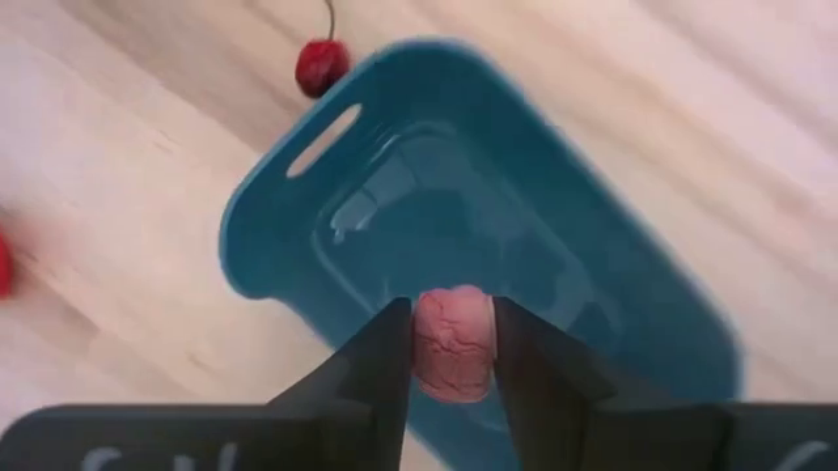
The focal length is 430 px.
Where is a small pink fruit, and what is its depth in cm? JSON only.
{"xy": [453, 343], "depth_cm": 9.5}
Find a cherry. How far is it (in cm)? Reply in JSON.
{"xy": [321, 64], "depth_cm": 16.5}
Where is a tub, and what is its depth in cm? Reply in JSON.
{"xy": [394, 183], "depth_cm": 18.2}
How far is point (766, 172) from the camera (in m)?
0.178
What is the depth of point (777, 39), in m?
0.175
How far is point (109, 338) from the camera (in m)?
0.195
